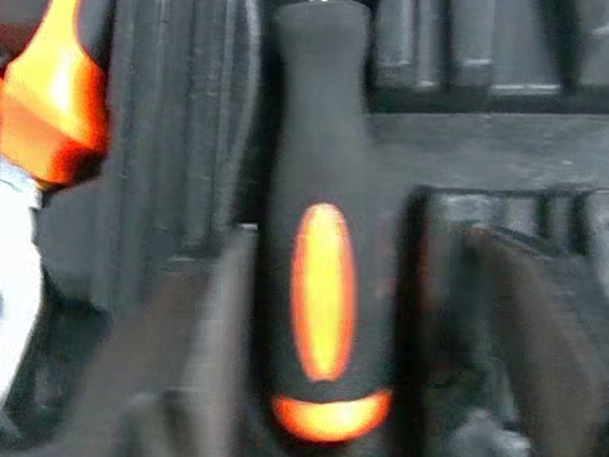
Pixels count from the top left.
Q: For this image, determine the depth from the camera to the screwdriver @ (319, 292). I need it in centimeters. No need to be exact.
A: Maybe 9 centimeters.
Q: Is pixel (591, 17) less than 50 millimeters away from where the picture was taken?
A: no
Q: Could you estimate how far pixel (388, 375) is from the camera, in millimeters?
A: Close to 95 millimeters.
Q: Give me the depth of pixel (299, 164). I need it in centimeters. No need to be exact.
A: Estimated at 10 centimeters.
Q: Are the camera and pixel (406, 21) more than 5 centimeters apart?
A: yes
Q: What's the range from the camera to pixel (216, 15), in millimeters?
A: Its depth is about 99 millimeters.
